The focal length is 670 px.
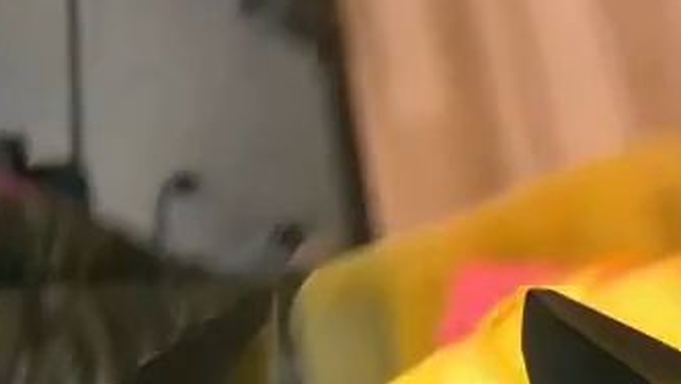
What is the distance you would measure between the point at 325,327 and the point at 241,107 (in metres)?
1.33

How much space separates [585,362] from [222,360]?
4.6 cm

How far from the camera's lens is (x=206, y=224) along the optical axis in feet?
5.22

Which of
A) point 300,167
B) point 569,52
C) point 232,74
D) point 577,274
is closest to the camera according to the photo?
point 577,274

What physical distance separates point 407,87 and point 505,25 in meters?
0.06

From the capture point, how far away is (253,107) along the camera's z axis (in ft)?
5.20

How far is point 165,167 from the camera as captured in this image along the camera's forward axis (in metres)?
1.71

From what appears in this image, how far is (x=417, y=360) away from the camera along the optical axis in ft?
1.13

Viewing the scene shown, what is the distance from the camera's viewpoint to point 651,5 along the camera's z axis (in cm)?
31.0

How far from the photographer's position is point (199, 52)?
172.1cm

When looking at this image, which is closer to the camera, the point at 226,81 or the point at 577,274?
the point at 577,274

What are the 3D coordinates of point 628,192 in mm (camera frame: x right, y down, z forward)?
(128, 0, 297)

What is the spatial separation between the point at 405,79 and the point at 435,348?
151mm

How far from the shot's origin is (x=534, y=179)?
1.077 ft

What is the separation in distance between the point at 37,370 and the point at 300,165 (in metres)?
0.91

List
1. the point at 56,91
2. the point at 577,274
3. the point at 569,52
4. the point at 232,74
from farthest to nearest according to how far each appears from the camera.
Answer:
the point at 56,91 > the point at 232,74 > the point at 569,52 > the point at 577,274

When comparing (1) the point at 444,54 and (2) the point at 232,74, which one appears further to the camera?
(2) the point at 232,74

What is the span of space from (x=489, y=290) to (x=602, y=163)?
0.261 ft

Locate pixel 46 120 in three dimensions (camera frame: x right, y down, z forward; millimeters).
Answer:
(-902, -220, 2035)

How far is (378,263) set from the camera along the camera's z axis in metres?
0.32

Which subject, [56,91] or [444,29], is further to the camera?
[56,91]

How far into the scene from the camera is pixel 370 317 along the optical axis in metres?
0.35

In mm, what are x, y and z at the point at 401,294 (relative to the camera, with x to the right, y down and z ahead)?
(31, 53, 345)
